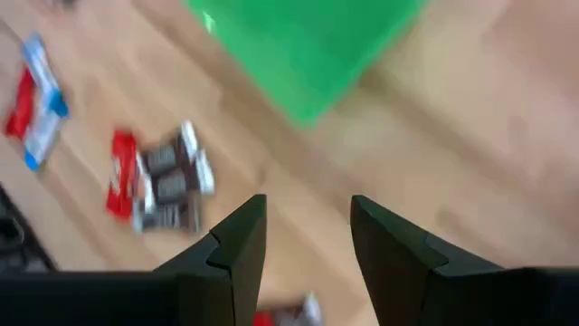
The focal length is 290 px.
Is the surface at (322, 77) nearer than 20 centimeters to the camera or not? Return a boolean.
True
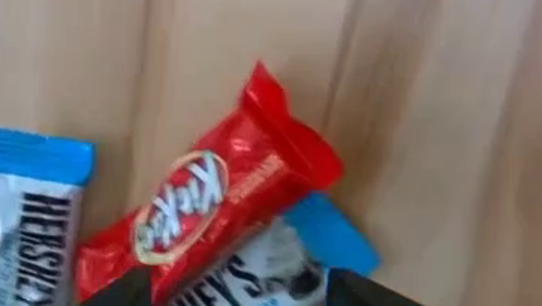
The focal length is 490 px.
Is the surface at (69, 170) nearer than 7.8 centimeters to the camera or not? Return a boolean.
False
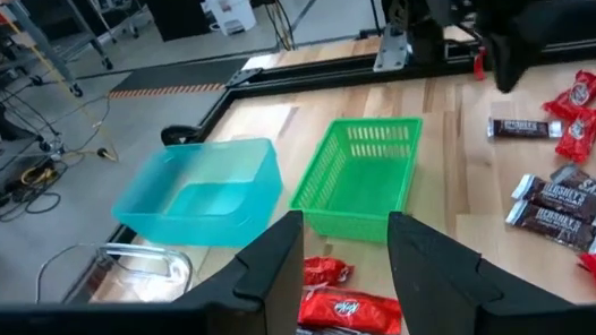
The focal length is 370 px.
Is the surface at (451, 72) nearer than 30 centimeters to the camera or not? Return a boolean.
False
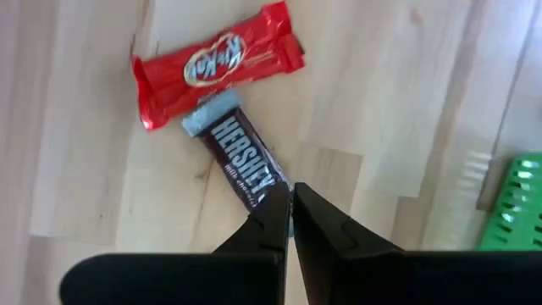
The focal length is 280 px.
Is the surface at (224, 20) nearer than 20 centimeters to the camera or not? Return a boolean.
True
